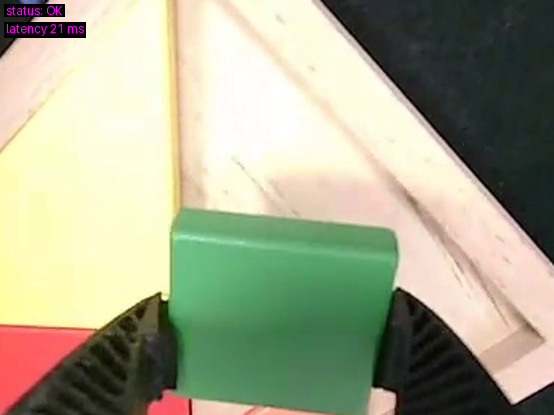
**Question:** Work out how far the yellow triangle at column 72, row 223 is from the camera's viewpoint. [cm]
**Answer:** ~13.6 centimetres

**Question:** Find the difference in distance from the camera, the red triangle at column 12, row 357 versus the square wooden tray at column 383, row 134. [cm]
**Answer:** ~2.2 centimetres

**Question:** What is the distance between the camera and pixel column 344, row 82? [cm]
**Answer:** ~12.3 centimetres

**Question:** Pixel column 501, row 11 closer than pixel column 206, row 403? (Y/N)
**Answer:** Y

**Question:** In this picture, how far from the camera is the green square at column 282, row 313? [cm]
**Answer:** ~11.4 centimetres

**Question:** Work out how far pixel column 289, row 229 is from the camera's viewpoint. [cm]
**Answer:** ~11.2 centimetres

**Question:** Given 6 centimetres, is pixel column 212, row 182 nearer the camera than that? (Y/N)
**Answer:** N

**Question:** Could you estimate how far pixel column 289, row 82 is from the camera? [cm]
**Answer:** ~12.7 centimetres

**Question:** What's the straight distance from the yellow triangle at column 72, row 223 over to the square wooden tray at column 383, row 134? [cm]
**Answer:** ~6.4 centimetres

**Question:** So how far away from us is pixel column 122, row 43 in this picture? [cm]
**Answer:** ~12.1 centimetres

